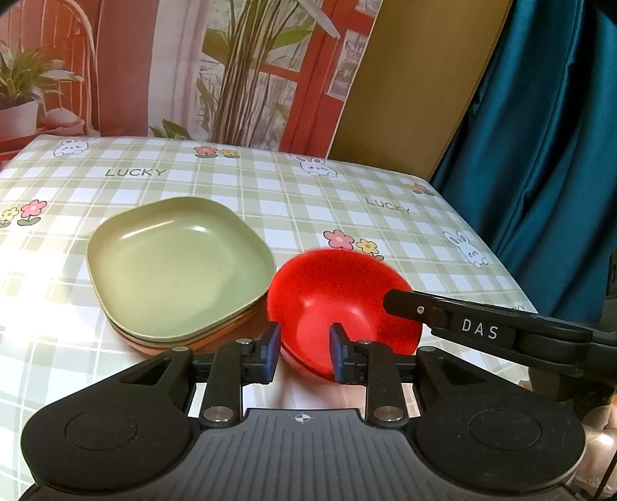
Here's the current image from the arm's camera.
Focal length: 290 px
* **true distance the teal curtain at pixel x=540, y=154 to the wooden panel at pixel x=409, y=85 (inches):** 13
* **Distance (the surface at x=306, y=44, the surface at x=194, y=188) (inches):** 13
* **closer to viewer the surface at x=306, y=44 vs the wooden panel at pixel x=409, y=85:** surface at x=306, y=44
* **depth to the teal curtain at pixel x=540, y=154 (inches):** 17
